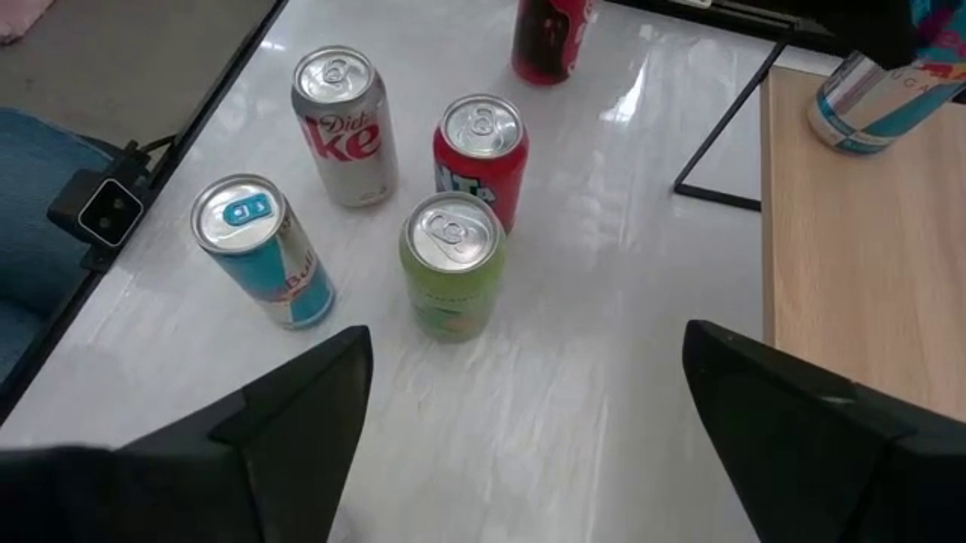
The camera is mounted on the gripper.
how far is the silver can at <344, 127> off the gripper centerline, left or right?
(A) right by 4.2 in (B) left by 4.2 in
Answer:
B
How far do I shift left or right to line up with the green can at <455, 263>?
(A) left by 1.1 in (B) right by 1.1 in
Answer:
A
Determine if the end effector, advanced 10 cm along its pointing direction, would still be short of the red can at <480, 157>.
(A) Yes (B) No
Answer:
A
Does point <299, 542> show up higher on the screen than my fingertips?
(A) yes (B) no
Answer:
B
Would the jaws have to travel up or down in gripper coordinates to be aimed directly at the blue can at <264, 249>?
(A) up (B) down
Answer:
B
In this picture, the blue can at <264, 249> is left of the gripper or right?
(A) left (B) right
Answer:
A
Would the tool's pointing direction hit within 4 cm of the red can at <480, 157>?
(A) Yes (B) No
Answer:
A
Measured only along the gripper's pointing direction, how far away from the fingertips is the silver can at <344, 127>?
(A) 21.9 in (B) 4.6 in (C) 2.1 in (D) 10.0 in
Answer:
D
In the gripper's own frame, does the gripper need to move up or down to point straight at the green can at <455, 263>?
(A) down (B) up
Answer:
A
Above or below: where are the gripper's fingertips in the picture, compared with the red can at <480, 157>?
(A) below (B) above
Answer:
A
